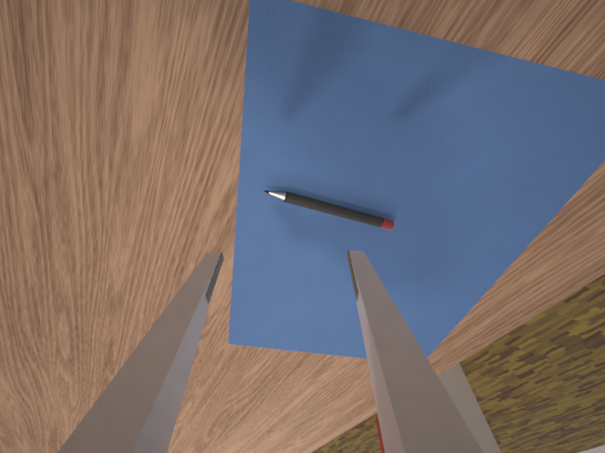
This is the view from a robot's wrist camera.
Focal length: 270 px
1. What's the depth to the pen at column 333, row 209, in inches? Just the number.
9.5
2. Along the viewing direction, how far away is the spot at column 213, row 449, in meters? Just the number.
0.667
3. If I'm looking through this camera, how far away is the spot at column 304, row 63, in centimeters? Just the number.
18.4
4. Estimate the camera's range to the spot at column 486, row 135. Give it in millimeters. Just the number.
212
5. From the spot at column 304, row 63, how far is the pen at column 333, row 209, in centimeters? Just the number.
11.5
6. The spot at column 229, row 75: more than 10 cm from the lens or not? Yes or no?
Yes.
